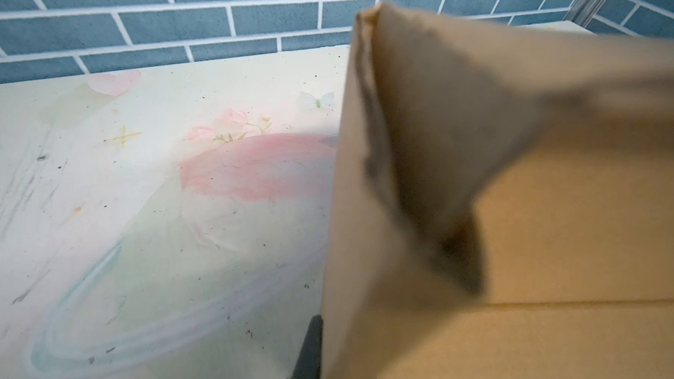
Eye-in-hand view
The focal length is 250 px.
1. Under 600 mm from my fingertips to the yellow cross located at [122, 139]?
yes
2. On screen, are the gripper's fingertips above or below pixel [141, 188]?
below
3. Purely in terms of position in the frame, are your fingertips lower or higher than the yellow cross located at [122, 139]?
lower
